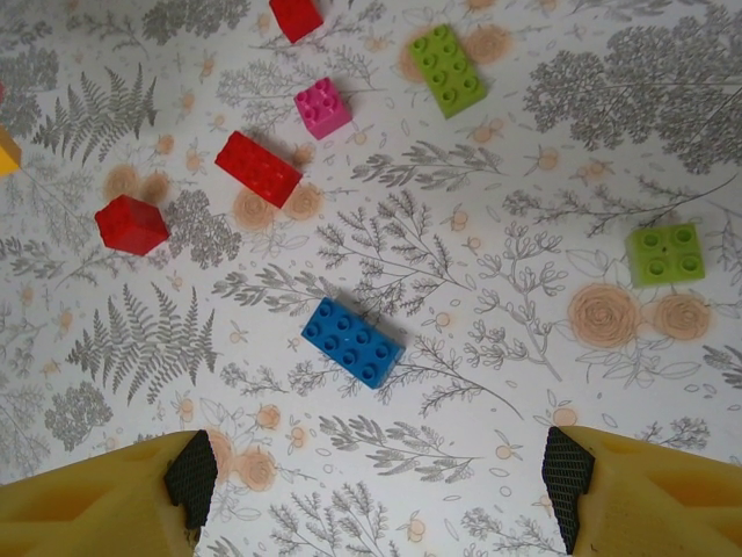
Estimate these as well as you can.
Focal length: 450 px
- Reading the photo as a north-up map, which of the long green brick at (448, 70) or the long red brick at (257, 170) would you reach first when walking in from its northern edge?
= the long green brick
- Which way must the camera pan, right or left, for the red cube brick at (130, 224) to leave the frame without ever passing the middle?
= right
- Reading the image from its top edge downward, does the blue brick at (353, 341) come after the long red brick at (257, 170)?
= yes
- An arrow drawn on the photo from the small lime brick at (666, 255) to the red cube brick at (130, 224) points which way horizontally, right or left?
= left
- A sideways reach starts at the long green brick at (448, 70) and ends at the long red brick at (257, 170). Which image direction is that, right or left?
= left
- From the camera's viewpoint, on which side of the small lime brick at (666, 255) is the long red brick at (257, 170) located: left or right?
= left
